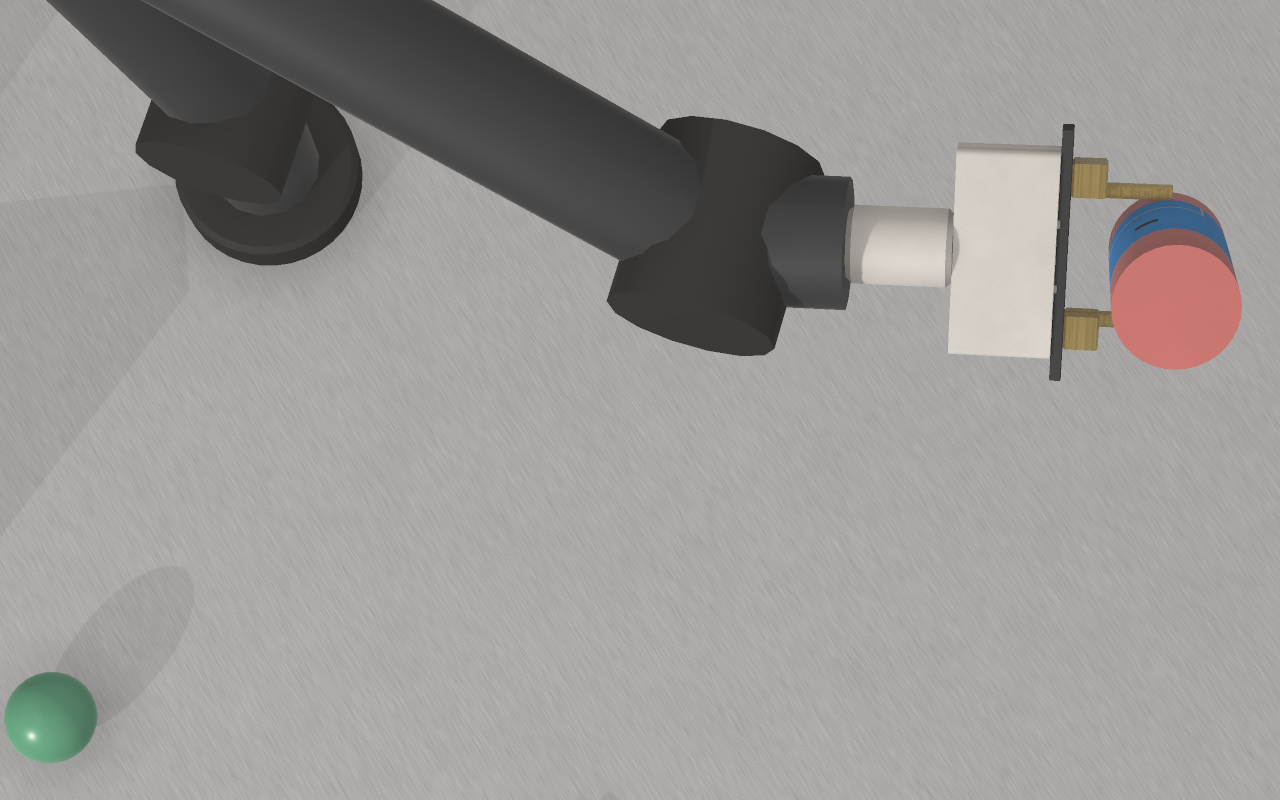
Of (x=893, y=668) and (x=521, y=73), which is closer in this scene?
(x=521, y=73)

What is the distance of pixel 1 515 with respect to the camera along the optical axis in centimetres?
155.5

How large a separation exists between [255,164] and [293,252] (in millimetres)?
169

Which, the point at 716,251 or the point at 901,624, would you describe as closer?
the point at 716,251

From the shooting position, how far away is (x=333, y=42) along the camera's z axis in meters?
1.168

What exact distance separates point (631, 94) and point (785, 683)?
408mm

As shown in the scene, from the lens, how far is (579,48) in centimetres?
162.7

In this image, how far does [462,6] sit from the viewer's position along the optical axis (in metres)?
1.633

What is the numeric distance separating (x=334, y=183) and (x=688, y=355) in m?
0.257

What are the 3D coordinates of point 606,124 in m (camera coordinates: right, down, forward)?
(-0.017, -0.140, 1.220)

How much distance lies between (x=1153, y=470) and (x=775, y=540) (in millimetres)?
251

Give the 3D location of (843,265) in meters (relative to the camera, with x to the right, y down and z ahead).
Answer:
(0.105, -0.070, 1.244)

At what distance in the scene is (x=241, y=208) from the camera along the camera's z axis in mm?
1558

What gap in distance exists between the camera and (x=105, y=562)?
154.9 cm

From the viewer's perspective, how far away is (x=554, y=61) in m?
1.624

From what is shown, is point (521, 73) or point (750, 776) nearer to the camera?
point (521, 73)

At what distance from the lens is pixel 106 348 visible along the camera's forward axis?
5.182 ft
